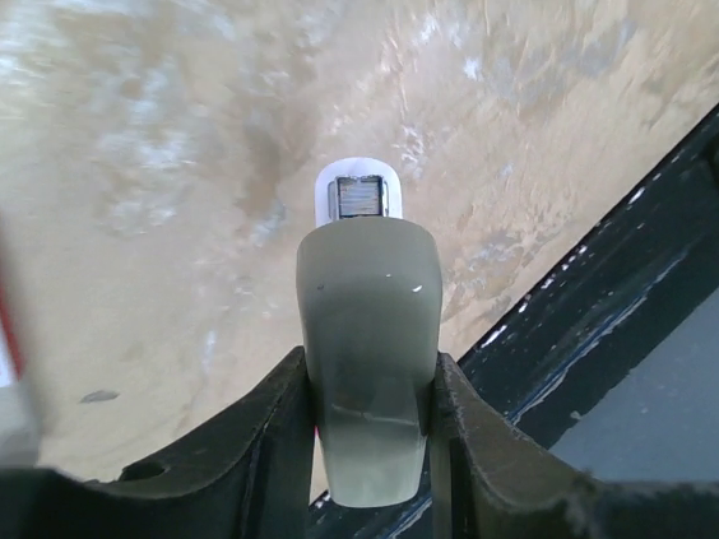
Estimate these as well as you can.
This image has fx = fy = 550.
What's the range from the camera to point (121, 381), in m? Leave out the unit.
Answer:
0.25
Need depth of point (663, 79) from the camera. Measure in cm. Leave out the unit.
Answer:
27
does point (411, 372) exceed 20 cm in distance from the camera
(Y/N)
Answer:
N
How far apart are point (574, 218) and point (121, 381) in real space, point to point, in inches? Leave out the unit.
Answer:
10
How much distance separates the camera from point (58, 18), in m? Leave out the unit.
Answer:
0.19
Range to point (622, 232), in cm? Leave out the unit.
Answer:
31
